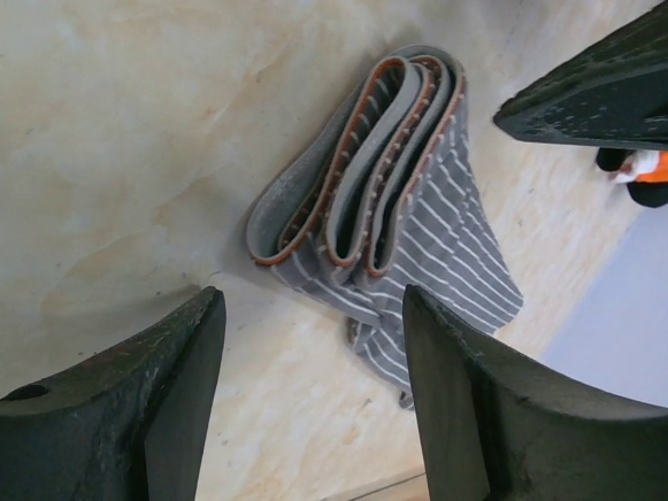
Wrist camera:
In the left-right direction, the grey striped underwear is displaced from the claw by 1.5 cm to the right.
